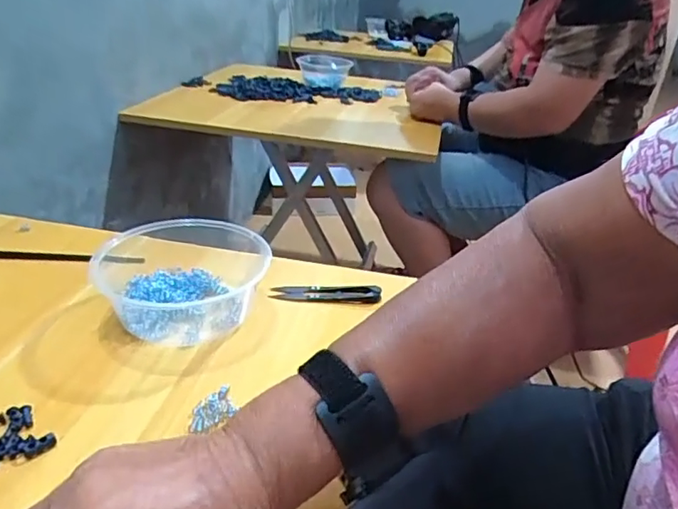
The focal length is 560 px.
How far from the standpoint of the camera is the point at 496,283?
300 millimetres

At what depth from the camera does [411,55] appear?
6.467 feet

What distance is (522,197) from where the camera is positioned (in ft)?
3.447

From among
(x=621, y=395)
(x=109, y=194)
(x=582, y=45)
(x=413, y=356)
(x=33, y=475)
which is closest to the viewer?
(x=413, y=356)

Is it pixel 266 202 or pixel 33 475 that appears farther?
pixel 266 202

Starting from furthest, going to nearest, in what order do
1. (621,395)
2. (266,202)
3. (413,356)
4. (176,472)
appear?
(266,202)
(621,395)
(413,356)
(176,472)

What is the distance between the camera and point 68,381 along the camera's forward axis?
403 millimetres

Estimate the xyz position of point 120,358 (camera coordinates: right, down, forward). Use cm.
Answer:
(-17.1, 8.1, 43.3)

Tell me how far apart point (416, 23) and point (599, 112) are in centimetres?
147.4

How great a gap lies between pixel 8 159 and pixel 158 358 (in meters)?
0.527

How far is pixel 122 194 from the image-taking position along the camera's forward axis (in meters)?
1.096

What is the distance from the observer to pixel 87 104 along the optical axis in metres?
0.966

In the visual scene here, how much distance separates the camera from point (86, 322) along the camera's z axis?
462mm

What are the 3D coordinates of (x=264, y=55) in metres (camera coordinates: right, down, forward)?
(-0.253, -0.675, 1.891)

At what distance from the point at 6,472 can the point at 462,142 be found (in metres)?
0.984

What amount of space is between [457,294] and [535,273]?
1.72 inches

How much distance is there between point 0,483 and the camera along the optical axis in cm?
32.9

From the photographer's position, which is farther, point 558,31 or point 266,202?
point 266,202

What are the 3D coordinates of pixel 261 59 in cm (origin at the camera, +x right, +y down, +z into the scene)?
(-26.4, -66.1, 188.6)

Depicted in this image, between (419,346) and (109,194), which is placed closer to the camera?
(419,346)

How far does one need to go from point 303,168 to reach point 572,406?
100.5 centimetres

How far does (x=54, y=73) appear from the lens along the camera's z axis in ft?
2.929

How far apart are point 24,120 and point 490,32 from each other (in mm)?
2374
